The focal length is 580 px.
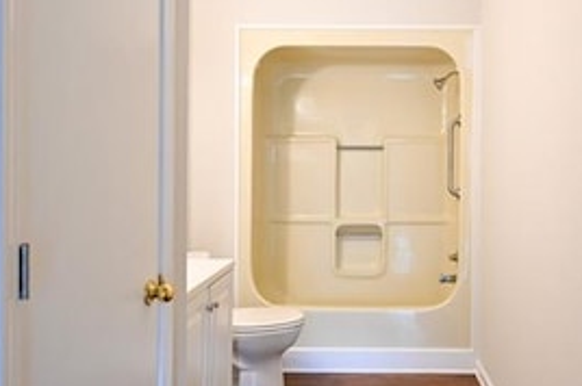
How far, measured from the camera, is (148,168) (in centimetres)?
150

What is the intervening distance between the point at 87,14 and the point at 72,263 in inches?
18.8

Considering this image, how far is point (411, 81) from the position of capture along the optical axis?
429 cm

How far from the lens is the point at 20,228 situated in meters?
0.96

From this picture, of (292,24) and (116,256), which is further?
(292,24)

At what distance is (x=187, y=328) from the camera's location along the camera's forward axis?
1892mm

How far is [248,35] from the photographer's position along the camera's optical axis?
357cm

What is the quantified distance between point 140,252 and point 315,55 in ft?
9.65

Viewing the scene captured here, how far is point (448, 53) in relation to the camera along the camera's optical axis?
11.3 ft

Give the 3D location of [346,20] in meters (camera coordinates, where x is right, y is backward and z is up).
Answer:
(0.36, -3.47, 1.05)

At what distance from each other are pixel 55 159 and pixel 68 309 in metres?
0.28

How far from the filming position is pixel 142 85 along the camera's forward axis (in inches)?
56.7

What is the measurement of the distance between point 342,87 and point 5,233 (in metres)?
3.65

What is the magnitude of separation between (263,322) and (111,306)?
1.63 meters

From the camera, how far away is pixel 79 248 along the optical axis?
1.16 m

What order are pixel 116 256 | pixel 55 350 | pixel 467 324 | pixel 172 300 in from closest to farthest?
pixel 55 350
pixel 116 256
pixel 172 300
pixel 467 324

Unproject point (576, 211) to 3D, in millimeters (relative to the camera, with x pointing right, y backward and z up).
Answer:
(901, -1697, -58)

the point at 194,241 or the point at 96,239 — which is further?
the point at 194,241

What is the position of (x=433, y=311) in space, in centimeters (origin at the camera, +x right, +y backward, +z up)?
(90, -347, -73)

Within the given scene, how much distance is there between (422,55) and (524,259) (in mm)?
2144

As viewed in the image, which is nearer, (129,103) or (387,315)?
(129,103)

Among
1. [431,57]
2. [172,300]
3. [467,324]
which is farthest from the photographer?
[431,57]

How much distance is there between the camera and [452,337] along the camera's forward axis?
345 centimetres
